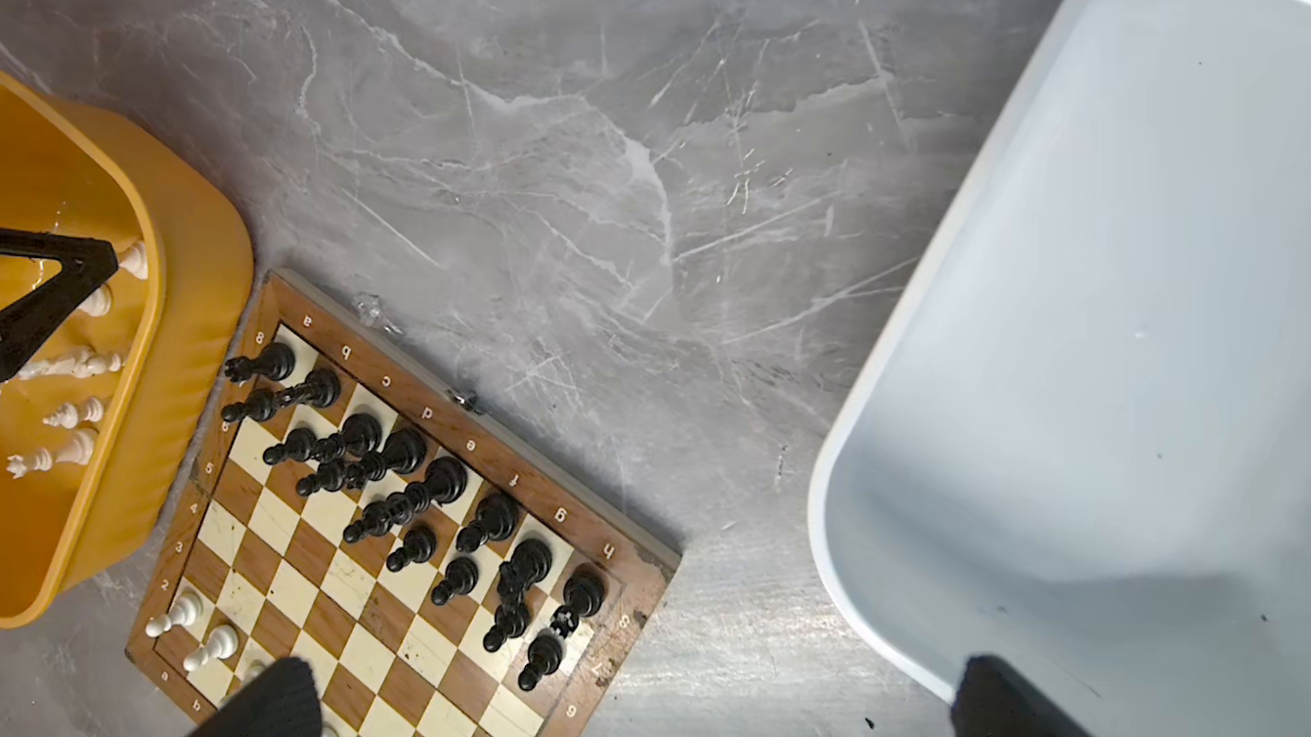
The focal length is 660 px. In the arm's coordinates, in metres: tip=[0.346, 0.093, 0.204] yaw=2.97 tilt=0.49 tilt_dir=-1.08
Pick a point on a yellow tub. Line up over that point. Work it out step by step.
Yellow tub: pixel (26, 159)
Spot straight below the gripper: (768, 402)
Gap right in the image ≈ -0.390 m
Gap up in the image ≈ 0.104 m
Image right, in the arm's axes = (cos(yaw), sin(yaw)) = (cos(2.97), sin(2.97)) = (-0.985, 0.171)
Image up, in the arm's axes = (-sin(yaw), cos(yaw)) = (-0.171, -0.985)
Move = gap right × image right + gap up × image up = -0.390 × (-0.985, 0.171) + 0.104 × (-0.171, -0.985) = (0.366, -0.169) m
Goal = tip + move = (0.346, 0.093) + (0.366, -0.169) = (0.712, -0.076) m
Length of the move = √(0.366² + (-0.169)²) = 0.403 m
Lined up to begin with (within 0.02 m)? 0.403 ≥ 0.02, so no
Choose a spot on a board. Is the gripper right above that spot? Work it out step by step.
Board: pixel (424, 702)
Spot straight below the gripper: (768, 402)
Gap right in the image ≈ -0.160 m
Gap up in the image ≈ -0.147 m
Image right, in the arm's axes = (cos(yaw), sin(yaw)) = (cos(2.97), sin(2.97)) = (-0.985, 0.171)
Image up, in the arm's axes = (-sin(yaw), cos(yaw)) = (-0.171, -0.985)
Move = gap right × image right + gap up × image up = -0.160 × (-0.985, 0.171) + (-0.147) × (-0.171, -0.985) = (0.183, 0.117) m
Goal = tip + move = (0.346, 0.093) + (0.183, 0.117) = (0.529, 0.210) m
Length of the move = √(0.183² + 0.117²) = 0.217 m
Lined up (within 0.02 m)? 0.217 ≥ 0.02, so no
